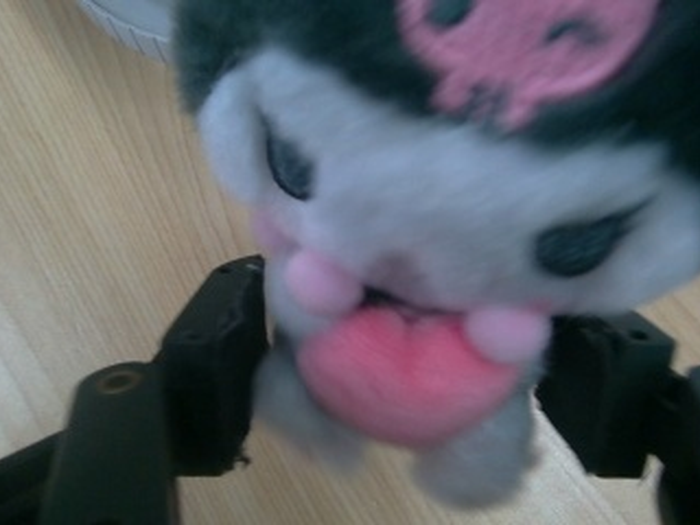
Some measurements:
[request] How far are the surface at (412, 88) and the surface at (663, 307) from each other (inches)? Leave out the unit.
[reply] 7.0
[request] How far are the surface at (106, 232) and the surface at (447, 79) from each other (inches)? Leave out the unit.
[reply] 6.4
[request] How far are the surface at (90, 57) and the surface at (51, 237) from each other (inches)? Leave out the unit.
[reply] 3.1
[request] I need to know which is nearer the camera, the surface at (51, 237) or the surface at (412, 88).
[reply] surface at (412, 88)
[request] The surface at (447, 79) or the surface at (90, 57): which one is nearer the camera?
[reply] surface at (447, 79)
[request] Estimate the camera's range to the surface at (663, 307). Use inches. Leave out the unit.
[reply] 7.5
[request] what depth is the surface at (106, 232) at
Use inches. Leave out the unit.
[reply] 7.2
